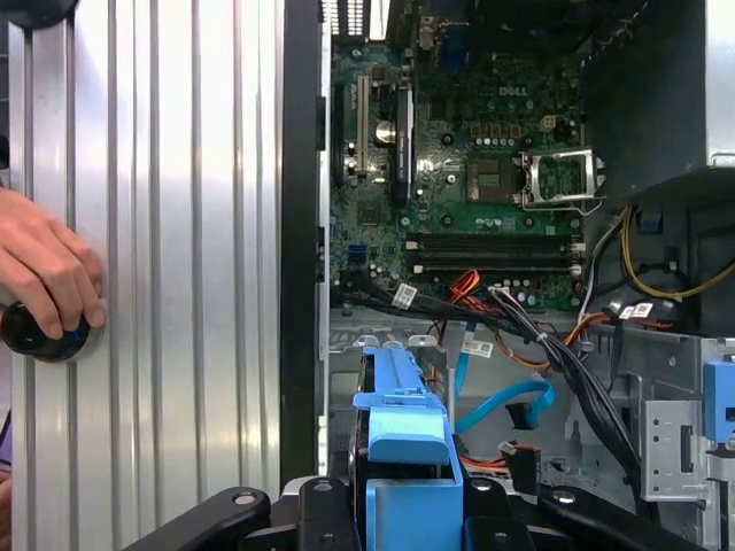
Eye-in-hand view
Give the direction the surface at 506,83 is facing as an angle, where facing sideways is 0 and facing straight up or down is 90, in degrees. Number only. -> 89
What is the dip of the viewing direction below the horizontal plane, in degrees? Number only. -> 88
